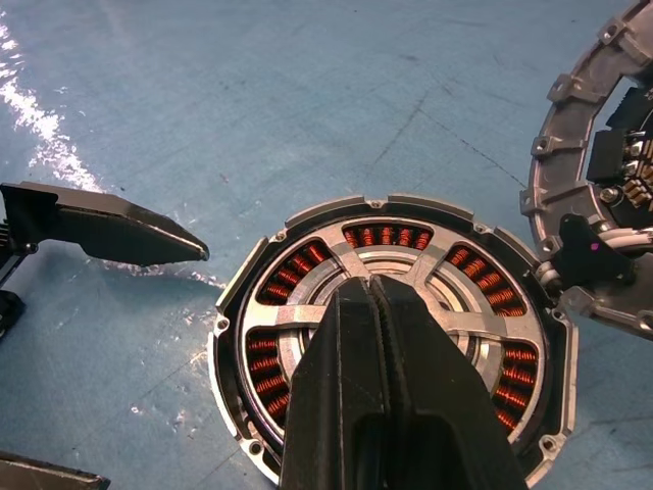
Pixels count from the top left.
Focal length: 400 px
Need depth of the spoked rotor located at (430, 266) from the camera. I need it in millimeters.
115
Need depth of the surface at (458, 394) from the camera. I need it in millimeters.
61
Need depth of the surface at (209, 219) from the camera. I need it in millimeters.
183
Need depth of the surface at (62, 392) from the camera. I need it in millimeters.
140
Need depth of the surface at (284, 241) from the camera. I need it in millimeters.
124
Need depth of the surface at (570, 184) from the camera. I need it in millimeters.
111
